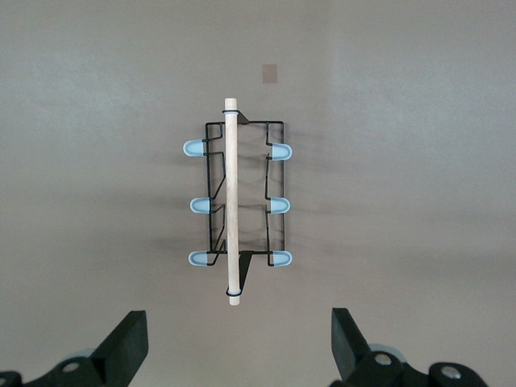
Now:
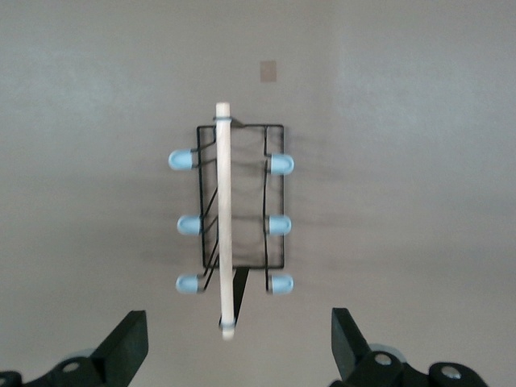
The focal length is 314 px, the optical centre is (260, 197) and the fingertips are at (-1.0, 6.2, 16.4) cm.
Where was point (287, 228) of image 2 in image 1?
[286, 208]
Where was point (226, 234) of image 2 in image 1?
[233, 211]
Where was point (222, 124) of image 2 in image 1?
[230, 116]
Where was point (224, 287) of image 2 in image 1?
[231, 258]
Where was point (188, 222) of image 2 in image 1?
[199, 203]
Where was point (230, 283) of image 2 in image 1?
[237, 255]
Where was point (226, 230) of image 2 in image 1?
[233, 208]
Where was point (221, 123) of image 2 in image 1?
[229, 115]
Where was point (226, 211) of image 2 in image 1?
[233, 191]
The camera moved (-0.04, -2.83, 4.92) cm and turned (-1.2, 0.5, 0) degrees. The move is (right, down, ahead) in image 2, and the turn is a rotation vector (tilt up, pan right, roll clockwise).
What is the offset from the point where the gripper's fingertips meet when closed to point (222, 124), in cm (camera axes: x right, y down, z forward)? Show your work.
In image 1: (230, 116)
Lens distortion: small
Without the rotation = (230, 116) rotated by (1.2, -0.5, 0) degrees = (227, 109)
Shift in y = 109 − 124 = -15 px
Pixels from centre = 109 − 197 = -88 px
Depth = (focal length × move down − pixels from centre × move ahead) ÷ shift = (314 × (-2.83) − (-88) × 4.92) ÷ (-15) = (-888.62 − (-432.96)) ÷ (-15) = -455.66 ÷ (-15) = 30.4 cm
Right of the camera = (x − centre x) × depth ÷ focal length = (222 − 260) × 30.4 ÷ 314 = -3.7 cm
Down from the camera = (y − centre y) × depth ÷ focal length = (124 − 197) × 30.4 ÷ 314 = -7.1 cm
Offset = (right, down, depth) − fingertips = (-3.7, -7.1, 30.4) − (-1.0, 6.2, 16.4) = (-2.7, -13.3, 14.0) cm
Is that point where the fingertips would close? no
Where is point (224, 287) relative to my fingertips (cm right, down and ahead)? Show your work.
In image 1: (231, 258)
Lens distortion: small
Without the rotation = (231, 258) rotated by (1.2, -0.5, 0) degrees = (228, 251)
Shift in y = 251 − 287 = -36 px
Pixels from centre = 251 − 197 = 54 px
Depth = (focal length × move down − pixels from centre × move ahead) ÷ shift = (314 × (-2.83) − 54 × 4.92) ÷ (-36) = (-888.62 − 265.68) ÷ (-36) = -1154.3 ÷ (-36) = 32.1 cm
Right of the camera = (x − centre x) × depth ÷ focal length = (224 − 260) × 32.1 ÷ 314 = -3.7 cm
Down from the camera = (y − centre y) × depth ÷ focal length = (287 − 197) × 32.1 ÷ 314 = 9.2 cm
Offset = (right, down, depth) − fingertips = (-3.7, 9.2, 32.1) − (-1.0, 6.2, 16.4) = (-2.7, 3.0, 15.7) cm
Is that point where the fingertips would close? no
